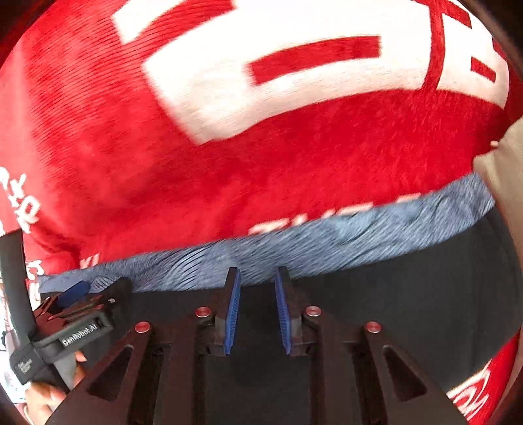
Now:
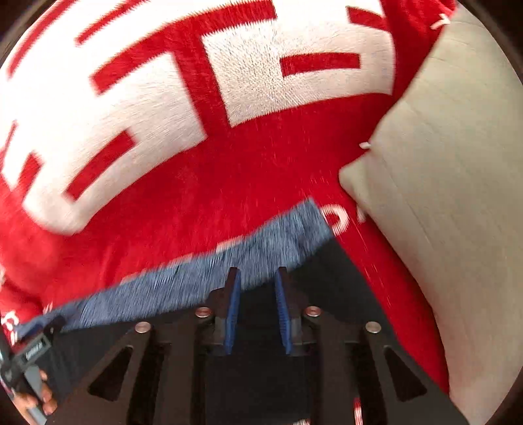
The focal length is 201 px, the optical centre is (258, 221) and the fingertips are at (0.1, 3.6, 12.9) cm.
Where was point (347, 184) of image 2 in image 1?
[481, 169]
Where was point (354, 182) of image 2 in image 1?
[488, 168]
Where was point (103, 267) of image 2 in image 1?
[215, 210]
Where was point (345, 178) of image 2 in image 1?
[480, 164]
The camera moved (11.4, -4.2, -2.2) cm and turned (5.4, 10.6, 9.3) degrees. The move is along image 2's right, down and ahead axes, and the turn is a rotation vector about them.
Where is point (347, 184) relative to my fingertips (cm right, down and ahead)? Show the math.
Same point in image 1: (481, 169)
Lens distortion: too large to triangulate
Depth ≈ 17.3 cm
Right of the camera ≈ 8.3 cm
Down from the camera ≈ -3.4 cm
Offset = (right, down, depth) − fingertips = (8.3, -3.4, 17.3) − (0.1, 3.6, 12.9) = (8.2, -7.0, 4.4) cm
Would the fingertips close on that exact spot? no
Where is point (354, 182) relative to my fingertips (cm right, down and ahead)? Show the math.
Same point in image 1: (488, 168)
Lens distortion: too large to triangulate
Depth ≈ 16.6 cm
Right of the camera ≈ 8.7 cm
Down from the camera ≈ -3.6 cm
Offset = (right, down, depth) − fingertips = (8.7, -3.6, 16.6) − (0.1, 3.6, 12.9) = (8.6, -7.2, 3.7) cm
Would the fingertips close on that exact spot? no
